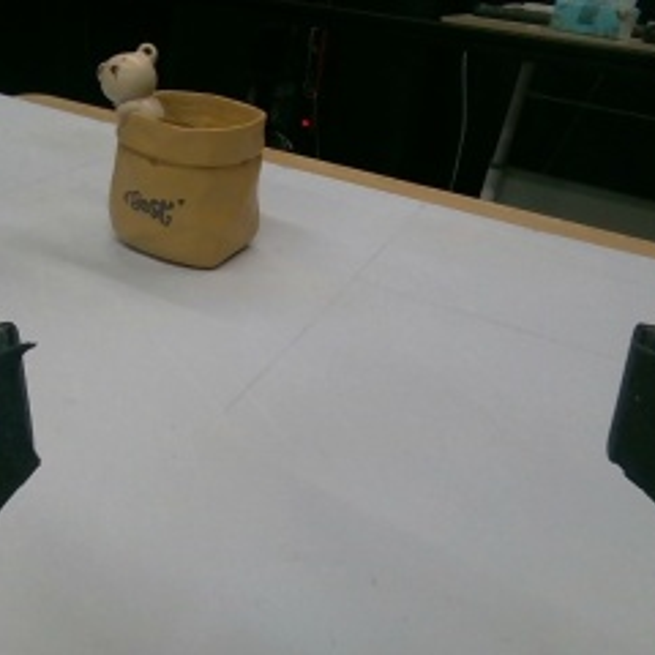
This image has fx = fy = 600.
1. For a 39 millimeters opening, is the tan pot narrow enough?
No.
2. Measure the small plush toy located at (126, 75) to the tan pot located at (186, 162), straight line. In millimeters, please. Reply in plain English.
50 millimeters or so.
